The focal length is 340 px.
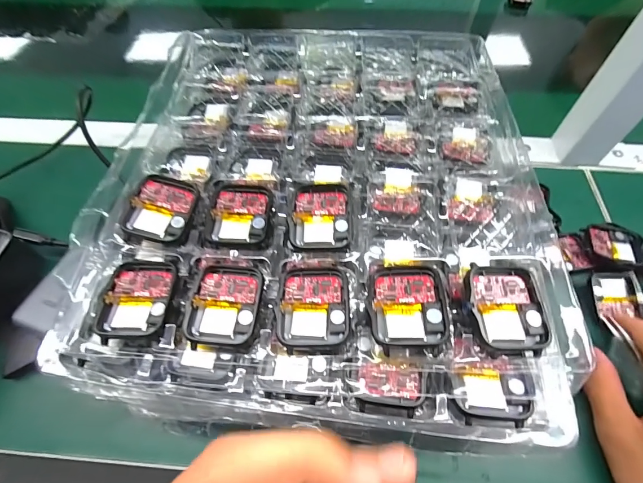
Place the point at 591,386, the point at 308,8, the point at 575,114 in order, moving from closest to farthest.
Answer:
the point at 591,386 < the point at 575,114 < the point at 308,8

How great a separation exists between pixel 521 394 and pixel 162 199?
0.736ft

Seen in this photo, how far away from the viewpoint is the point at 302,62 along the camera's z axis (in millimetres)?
299

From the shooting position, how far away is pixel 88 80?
114.3 centimetres

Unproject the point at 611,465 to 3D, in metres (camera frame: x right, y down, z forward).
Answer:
(0.188, 0.145, 0.220)

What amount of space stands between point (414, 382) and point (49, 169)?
1.406ft

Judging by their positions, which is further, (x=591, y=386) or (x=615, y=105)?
(x=615, y=105)

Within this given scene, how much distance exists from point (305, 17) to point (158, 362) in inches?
44.53

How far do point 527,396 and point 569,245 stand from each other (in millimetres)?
207

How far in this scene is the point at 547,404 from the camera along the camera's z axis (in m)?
0.157

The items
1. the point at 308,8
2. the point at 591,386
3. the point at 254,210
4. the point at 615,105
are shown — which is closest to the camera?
the point at 254,210

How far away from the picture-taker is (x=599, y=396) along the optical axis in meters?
0.235

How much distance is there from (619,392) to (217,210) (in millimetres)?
294

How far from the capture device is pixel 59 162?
38.0 centimetres

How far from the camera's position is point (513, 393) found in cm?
16.3

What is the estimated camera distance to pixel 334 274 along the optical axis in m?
0.188

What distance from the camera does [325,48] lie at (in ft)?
0.991

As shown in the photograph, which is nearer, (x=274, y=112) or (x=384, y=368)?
(x=384, y=368)

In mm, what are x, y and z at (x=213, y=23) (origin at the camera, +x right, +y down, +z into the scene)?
(-364, -733, 1144)

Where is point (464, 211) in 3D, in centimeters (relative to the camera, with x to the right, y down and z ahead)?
(8.8, -1.9, 20.8)

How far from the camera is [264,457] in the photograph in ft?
0.308

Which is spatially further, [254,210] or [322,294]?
[254,210]

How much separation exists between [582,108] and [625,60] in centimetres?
5.5
